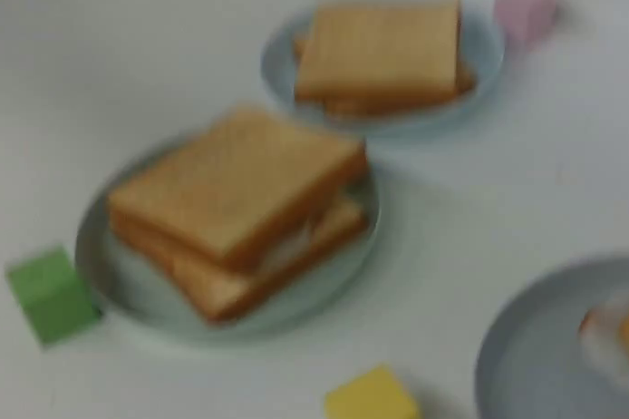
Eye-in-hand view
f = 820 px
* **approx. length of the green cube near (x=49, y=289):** 4.8 cm
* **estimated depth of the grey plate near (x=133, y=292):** 49.2 cm
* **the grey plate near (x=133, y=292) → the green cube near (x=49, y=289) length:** 5.3 cm
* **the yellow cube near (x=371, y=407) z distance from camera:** 37.8 cm
